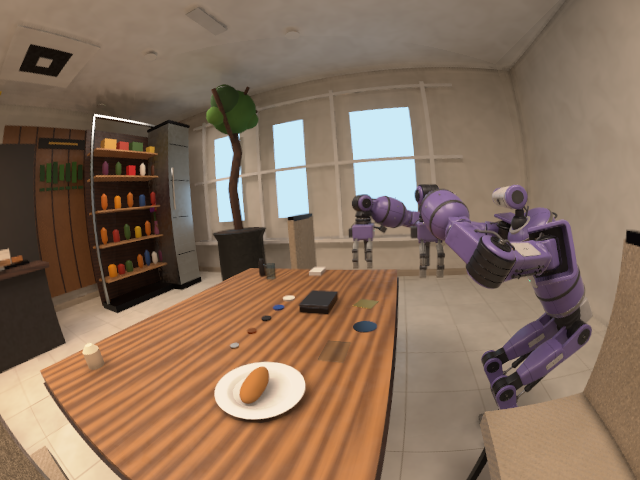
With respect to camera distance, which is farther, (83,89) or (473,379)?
(83,89)

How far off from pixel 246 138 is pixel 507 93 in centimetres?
477.4

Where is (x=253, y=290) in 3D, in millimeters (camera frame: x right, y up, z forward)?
(-378, -287, 1428)

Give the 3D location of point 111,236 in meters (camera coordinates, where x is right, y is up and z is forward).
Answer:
(-3.311, 0.056, 3.203)

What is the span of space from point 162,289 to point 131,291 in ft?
1.93

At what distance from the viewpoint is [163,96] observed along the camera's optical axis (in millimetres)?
3564

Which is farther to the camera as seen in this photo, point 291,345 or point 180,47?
point 180,47

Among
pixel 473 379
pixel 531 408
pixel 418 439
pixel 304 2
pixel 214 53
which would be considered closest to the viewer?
pixel 531 408

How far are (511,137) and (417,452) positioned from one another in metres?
4.40

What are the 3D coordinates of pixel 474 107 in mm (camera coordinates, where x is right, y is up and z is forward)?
(2488, 2134, 3294)

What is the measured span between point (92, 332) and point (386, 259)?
14.452 ft

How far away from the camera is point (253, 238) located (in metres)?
3.54

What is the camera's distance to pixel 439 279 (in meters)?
3.62

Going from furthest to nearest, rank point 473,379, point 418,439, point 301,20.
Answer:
point 301,20
point 473,379
point 418,439

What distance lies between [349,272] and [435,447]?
1.20 m

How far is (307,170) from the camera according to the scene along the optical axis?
4.28 m

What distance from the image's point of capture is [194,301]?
1.26 m

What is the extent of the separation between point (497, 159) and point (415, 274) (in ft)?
7.63

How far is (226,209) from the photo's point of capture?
4736mm

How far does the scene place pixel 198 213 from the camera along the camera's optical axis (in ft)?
16.78

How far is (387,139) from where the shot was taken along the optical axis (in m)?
3.71

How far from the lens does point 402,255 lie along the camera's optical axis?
4044 millimetres

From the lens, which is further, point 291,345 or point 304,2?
point 304,2
